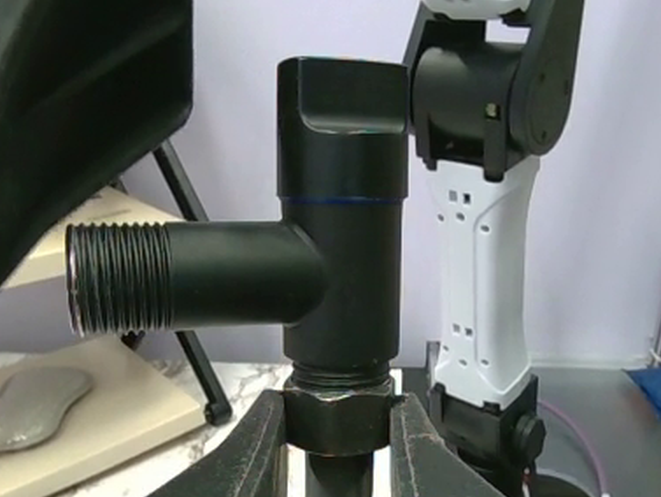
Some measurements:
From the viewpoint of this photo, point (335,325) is 5.2 inches away.
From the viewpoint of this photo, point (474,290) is 18.5 inches away.
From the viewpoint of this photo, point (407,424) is 4.8 inches away.
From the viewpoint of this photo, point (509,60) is 15.5 inches away.
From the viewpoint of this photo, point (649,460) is 25.8 inches away.
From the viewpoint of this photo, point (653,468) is 25.5 inches away.
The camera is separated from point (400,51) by 30.5 inches.
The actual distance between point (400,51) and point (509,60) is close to 15.6 inches.
